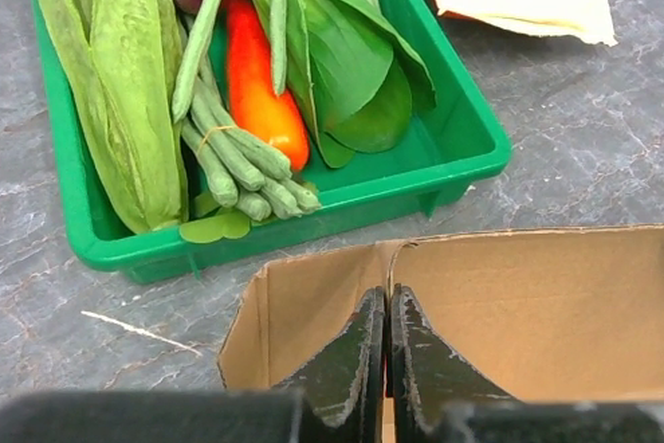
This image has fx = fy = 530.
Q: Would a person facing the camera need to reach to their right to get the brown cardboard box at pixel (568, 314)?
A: no
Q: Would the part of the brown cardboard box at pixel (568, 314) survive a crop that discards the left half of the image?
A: yes
